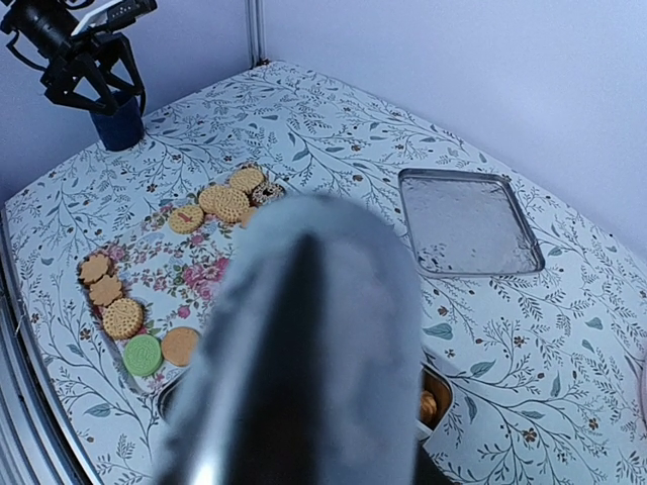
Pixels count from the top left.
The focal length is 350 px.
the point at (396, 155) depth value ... 0.529 m.
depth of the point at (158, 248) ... 0.393 m.
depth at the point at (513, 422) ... 0.272 m.
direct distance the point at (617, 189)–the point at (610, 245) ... 0.091 m.
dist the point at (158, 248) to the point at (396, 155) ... 0.377 m.
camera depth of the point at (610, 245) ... 0.424 m.
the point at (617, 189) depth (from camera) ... 0.412 m.
